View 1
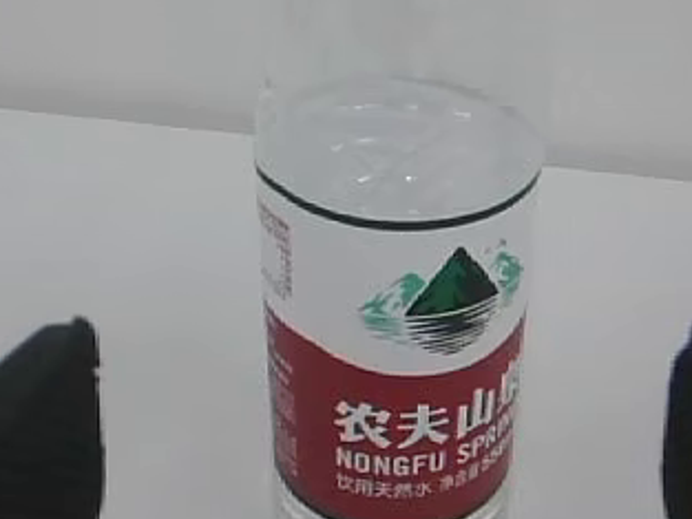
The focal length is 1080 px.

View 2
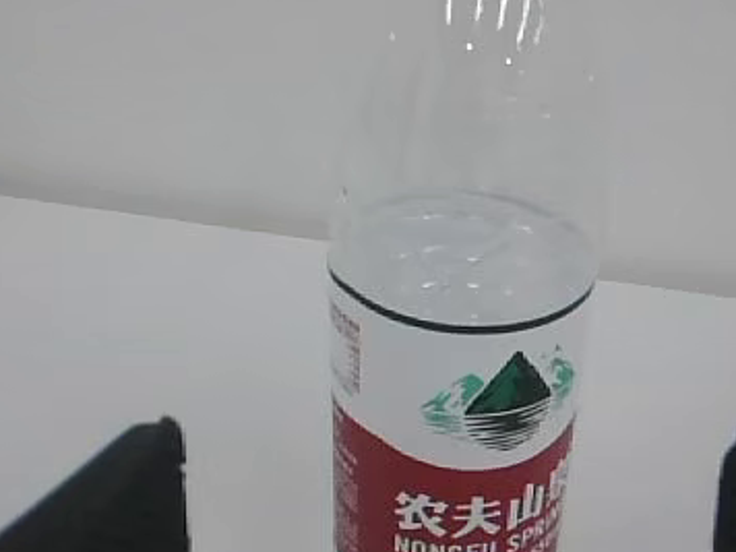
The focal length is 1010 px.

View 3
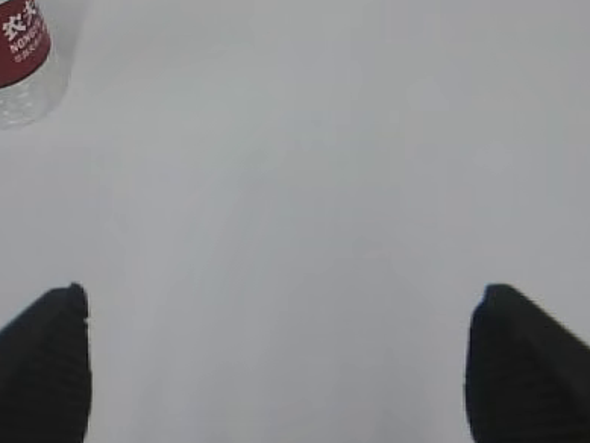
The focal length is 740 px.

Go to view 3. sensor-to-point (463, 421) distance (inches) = 13
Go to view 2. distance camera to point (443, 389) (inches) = 9
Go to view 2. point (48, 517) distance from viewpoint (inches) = 4
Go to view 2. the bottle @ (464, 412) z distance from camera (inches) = 9
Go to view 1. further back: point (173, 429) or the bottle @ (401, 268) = point (173, 429)
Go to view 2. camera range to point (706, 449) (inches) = 15
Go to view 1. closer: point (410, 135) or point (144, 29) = point (410, 135)
